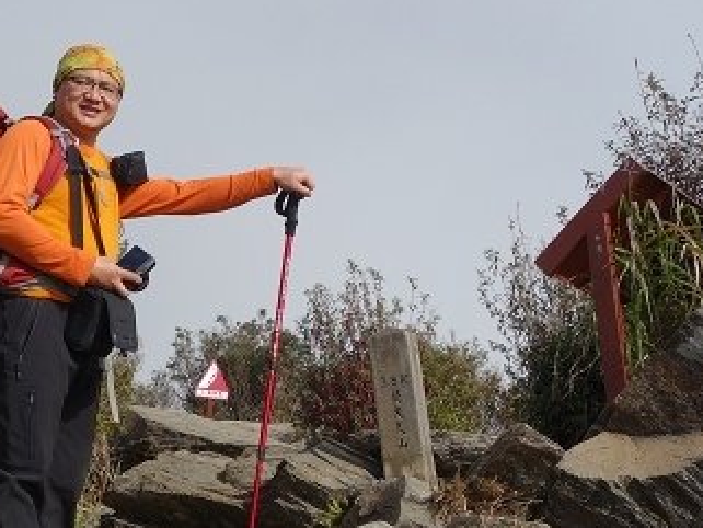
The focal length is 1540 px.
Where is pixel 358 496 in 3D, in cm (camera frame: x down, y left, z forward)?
(119, -3, 796)

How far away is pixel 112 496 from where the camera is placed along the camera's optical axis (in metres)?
8.24

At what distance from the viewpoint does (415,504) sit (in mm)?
7424

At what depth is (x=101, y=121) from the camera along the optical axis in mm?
6756

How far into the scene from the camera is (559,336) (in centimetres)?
1023

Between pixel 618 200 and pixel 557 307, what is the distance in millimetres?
2538

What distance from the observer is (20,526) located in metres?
6.31

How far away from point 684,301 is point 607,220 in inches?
25.0

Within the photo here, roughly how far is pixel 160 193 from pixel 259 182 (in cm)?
46

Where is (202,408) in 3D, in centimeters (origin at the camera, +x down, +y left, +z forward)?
(189, 195, 2021)

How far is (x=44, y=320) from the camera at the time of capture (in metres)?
6.32

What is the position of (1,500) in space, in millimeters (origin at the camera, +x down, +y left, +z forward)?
(966, 1432, 6279)

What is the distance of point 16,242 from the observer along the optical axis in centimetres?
612

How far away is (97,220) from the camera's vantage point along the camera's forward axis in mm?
6620

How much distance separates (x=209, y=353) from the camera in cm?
2173

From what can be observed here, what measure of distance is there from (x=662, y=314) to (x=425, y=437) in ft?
4.89

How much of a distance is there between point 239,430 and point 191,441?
497 mm
